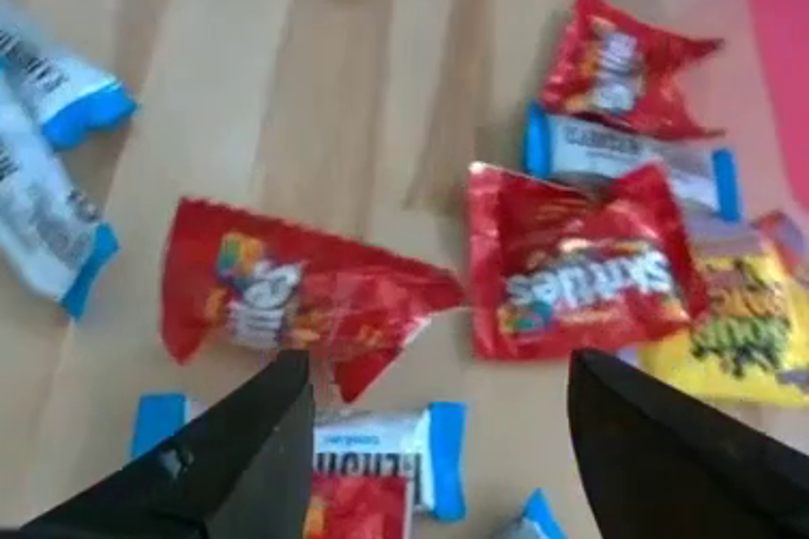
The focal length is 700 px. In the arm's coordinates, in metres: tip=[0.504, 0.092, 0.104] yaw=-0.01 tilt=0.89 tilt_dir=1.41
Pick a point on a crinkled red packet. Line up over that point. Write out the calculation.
Crinkled red packet: pixel (271, 282)
Spot straight below the gripper: (368, 500)
Gap right in the image: about -0.031 m
Gap up in the image: about 0.037 m
Image right, in the arm's axes = (cos(yaw), sin(yaw)) = (cos(-0.01), sin(-0.01)) = (1.000, -0.010)
Image up, in the arm's axes = (-sin(yaw), cos(yaw)) = (0.010, 1.000)
Move = gap right * image right + gap up * image up = -0.031 * (1.000, -0.010) + 0.037 * (0.010, 1.000) = (-0.031, 0.037) m
Goal = tip + move = (0.504, 0.092) + (-0.031, 0.037) = (0.473, 0.129) m
Distance to move = sqrt((-0.031)^2 + 0.037^2) = 0.048 m
Already lined up (within 0.02 m)? 0.048 >= 0.02, so no
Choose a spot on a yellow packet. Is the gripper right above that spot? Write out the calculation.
Yellow packet: pixel (752, 355)
Spot straight below the gripper: (368, 500)
Gap right in the image: about 0.130 m
Gap up in the image: about 0.053 m
Image right, in the arm's axes = (cos(yaw), sin(yaw)) = (cos(-0.01), sin(-0.01)) = (1.000, -0.010)
Image up, in the arm's axes = (-sin(yaw), cos(yaw)) = (0.010, 1.000)
Move = gap right * image right + gap up * image up = 0.130 * (1.000, -0.010) + 0.053 * (0.010, 1.000) = (0.131, 0.052) m
Goal = tip + move = (0.504, 0.092) + (0.131, 0.052) = (0.635, 0.144) m
Distance to move = sqrt(0.131^2 + 0.052^2) = 0.141 m
Lined up (within 0.02 m)? 0.141 >= 0.02, so no
